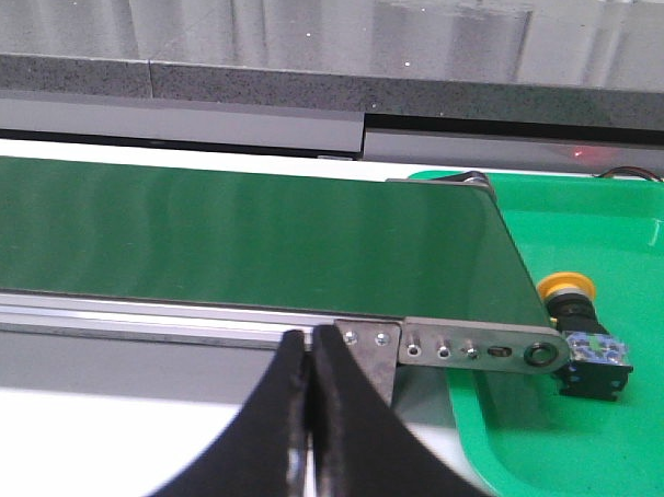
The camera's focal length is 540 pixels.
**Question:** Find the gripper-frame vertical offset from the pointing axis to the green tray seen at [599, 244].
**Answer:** down 107 mm

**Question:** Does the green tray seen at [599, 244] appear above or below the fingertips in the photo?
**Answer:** above

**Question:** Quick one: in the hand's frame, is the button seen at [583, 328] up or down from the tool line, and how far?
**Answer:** down 100 mm

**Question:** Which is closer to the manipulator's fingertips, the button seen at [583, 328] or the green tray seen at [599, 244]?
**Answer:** the button

